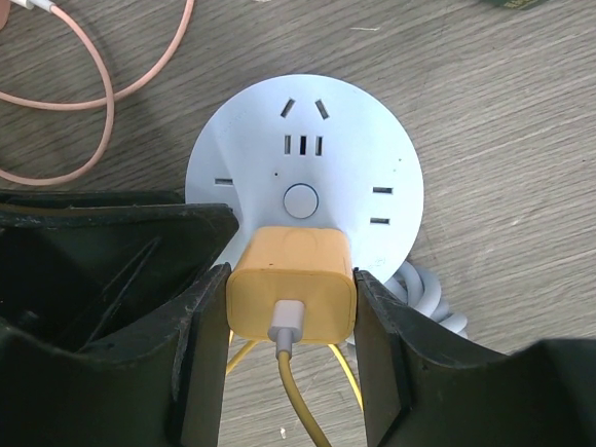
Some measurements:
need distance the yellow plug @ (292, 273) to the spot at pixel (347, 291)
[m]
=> 0.019 metres or so.
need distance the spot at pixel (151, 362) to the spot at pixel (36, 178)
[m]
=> 0.179 metres or so.
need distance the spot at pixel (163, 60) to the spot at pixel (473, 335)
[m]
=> 0.207 metres or so.
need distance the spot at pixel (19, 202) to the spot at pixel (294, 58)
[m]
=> 0.125 metres or so.
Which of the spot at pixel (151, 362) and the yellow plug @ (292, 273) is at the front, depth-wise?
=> The spot at pixel (151, 362) sits closer.
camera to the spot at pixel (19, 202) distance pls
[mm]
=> Somewhere near 145 millimetres.
